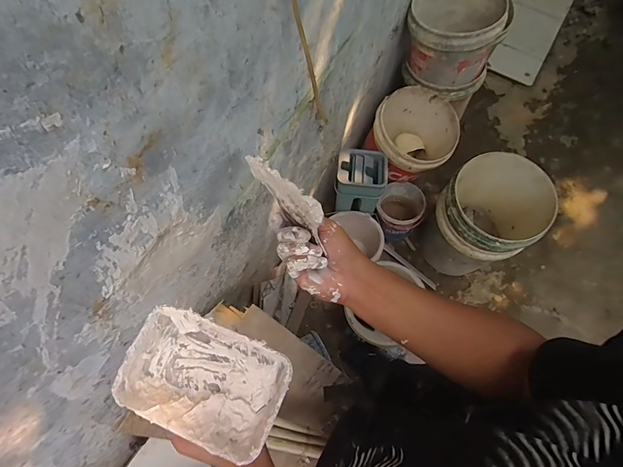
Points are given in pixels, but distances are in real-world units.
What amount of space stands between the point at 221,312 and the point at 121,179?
554mm

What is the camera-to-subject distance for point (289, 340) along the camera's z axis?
1144mm

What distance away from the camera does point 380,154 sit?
1359 millimetres

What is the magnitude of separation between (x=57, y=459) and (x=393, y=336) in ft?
2.26

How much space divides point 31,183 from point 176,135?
8.13 inches

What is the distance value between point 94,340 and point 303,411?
2.525 ft

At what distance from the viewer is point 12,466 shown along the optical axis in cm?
56.1

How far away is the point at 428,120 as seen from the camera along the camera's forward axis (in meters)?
1.51

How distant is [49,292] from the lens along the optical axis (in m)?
0.45

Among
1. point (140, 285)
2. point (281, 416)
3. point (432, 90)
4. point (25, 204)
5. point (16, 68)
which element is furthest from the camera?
point (432, 90)

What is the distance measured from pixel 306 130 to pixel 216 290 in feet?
1.64

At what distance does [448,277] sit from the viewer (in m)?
1.57

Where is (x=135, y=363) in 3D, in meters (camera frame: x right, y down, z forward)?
(-0.197, 0.146, 0.402)

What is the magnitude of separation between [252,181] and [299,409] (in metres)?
0.76

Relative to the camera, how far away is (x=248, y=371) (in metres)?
0.41

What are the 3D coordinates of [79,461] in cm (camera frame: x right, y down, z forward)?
(-48.2, 47.4, 74.7)

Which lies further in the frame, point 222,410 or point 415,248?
point 415,248

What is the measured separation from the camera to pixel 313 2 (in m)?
0.69

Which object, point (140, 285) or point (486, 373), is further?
point (140, 285)

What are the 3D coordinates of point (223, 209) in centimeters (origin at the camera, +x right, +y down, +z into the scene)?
(-18.9, -5.1, 77.5)

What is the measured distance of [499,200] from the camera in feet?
4.52

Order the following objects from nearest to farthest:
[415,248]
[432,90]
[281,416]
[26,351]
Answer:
[26,351] → [281,416] → [432,90] → [415,248]
